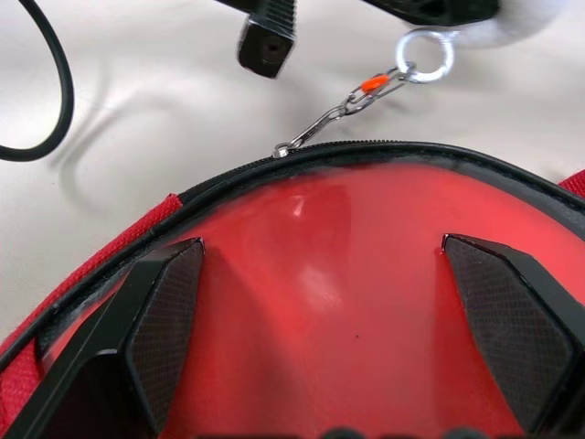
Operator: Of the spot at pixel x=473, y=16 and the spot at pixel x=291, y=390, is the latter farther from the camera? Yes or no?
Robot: No.
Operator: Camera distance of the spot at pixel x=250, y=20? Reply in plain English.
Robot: Along the camera's viewing axis, the spot at pixel x=250, y=20 is 9.5 centimetres out.
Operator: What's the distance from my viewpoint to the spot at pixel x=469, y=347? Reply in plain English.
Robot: The spot at pixel x=469, y=347 is at a depth of 8.9 centimetres.
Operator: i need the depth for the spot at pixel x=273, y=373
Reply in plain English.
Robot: From the lens, the spot at pixel x=273, y=373 is about 8.7 centimetres away.
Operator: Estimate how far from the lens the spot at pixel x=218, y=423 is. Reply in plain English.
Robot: The depth of the spot at pixel x=218, y=423 is 8.1 centimetres.
